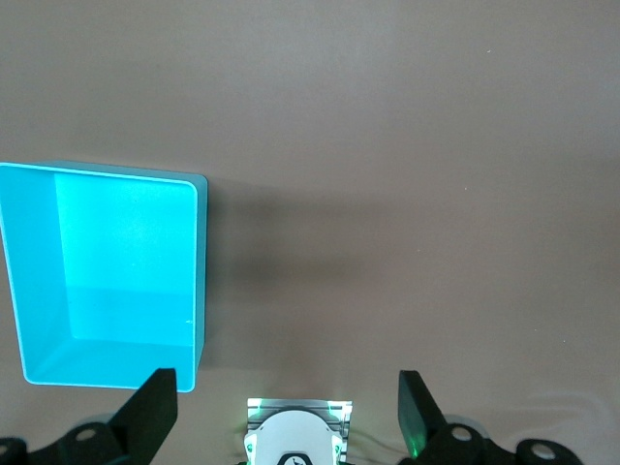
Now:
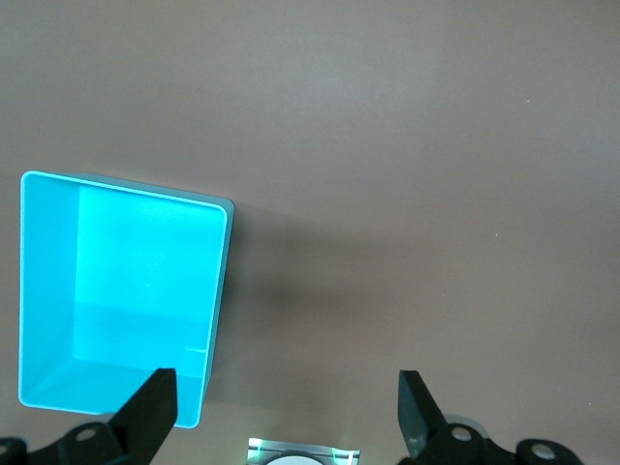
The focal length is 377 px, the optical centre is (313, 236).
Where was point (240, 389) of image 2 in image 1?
[234, 354]
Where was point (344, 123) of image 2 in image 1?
[307, 89]
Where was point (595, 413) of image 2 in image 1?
[569, 348]
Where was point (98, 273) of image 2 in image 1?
[84, 257]
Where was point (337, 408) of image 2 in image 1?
[327, 364]
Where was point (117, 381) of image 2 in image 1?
[116, 355]
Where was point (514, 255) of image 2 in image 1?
[485, 206]
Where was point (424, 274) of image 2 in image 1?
[399, 231]
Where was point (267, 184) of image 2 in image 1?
[237, 156]
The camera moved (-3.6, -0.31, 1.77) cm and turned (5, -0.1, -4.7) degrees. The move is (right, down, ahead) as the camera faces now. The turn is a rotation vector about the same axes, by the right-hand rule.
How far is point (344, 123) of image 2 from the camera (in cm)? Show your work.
Same point in image 1: (307, 89)
Lens distortion: small
Corrected for the turn = (307, 89) rotated by (-5, 0.1, 4.7) degrees = (318, 126)
Disparity in x = 318 - 344 = -26 px
Pixels from centre = 318 - 313 = 5 px
Depth = (focal length * move right - pixels from centre * move ahead) / disparity = (377 * (-3.6) - 5 * 1.77) / (-26) = (-1357.2 - 8.85) / (-26) = -1366.05 / (-26) = 52.5 cm
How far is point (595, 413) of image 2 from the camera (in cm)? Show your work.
Same point in image 1: (569, 348)
Lens distortion: small
Corrected for the turn = (569, 348) rotated by (-5, 0.1, 4.7) degrees = (567, 407)
Disparity in x = 567 - 595 = -28 px
Pixels from centre = 567 - 313 = 254 px
Depth = (focal length * move right - pixels from centre * move ahead) / disparity = (377 * (-3.6) - 254 * 1.77) / (-28) = (-1357.2 - 449.58) / (-28) = -1806.78 / (-28) = 64.5 cm
